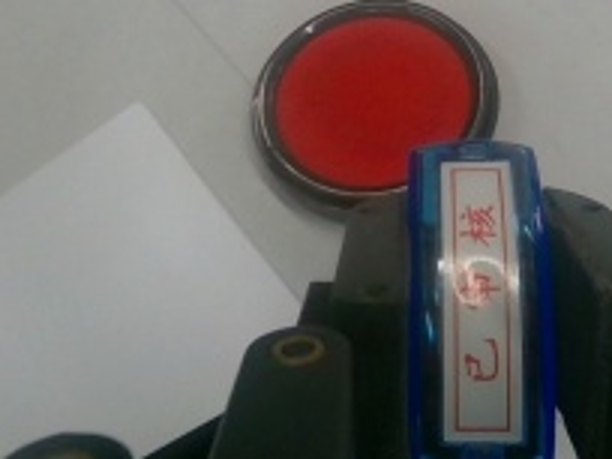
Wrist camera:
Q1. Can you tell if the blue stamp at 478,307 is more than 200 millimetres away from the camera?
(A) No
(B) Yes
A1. A

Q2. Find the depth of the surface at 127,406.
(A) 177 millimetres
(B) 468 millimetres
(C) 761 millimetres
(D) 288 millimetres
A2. A

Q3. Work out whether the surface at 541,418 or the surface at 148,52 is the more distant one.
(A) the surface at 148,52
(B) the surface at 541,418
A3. A

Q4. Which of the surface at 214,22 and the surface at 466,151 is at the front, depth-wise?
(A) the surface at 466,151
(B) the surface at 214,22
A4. A

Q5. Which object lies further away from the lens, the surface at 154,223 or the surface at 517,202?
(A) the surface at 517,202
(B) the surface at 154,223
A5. B

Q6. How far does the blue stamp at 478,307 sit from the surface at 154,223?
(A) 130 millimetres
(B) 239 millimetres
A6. A

